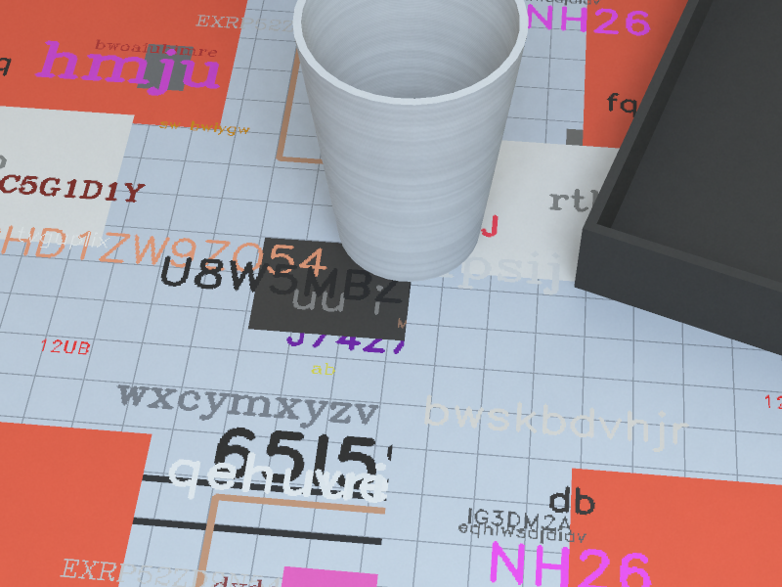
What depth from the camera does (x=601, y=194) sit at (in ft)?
2.028

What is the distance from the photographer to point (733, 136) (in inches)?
26.86

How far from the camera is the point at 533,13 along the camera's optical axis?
2.406ft

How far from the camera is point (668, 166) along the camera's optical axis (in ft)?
2.204

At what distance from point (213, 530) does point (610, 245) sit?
18.4 cm

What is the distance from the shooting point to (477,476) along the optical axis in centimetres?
58.5

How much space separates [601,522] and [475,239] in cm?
13.2

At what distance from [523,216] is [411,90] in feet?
0.235

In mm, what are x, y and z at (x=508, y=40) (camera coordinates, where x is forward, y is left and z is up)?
(584, -43, 93)

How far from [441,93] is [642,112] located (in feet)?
0.271

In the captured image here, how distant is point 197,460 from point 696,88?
279 mm

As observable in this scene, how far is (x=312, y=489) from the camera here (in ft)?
1.909

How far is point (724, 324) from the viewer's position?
616 mm

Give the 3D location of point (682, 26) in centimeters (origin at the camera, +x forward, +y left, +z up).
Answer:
(67.4, -12.4, 11.3)

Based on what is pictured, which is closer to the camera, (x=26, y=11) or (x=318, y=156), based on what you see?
(x=318, y=156)

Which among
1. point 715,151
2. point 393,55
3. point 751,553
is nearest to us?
point 751,553

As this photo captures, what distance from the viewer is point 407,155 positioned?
56.5 centimetres

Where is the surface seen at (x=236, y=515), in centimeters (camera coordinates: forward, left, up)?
(57.6, 5.6, -8.0)

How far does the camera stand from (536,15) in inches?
28.84

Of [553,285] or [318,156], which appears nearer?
[553,285]

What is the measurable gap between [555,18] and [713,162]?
0.110 metres

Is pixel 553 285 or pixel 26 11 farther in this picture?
pixel 26 11

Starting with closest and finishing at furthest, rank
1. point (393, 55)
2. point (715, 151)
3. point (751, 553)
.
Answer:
1. point (751, 553)
2. point (393, 55)
3. point (715, 151)
